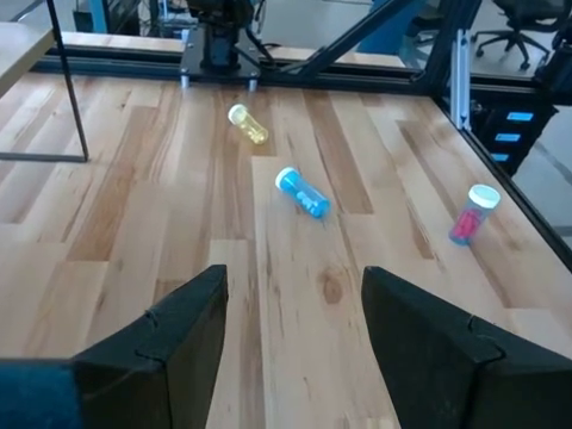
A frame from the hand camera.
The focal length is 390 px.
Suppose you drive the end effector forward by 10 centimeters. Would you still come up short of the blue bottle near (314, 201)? Yes
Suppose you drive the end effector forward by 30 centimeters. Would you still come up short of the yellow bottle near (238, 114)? Yes
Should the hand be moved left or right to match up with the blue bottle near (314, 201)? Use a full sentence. To bring the tool in line with the blue bottle near (314, 201), nudge it right.
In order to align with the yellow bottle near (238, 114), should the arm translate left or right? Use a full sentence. The yellow bottle near (238, 114) lies to the gripper's left.
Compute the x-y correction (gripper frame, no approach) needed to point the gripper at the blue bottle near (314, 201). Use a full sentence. Aligning the claw with the blue bottle near (314, 201) in the gripper's own frame takes 3.8 centimeters right and 6.8 centimeters down.
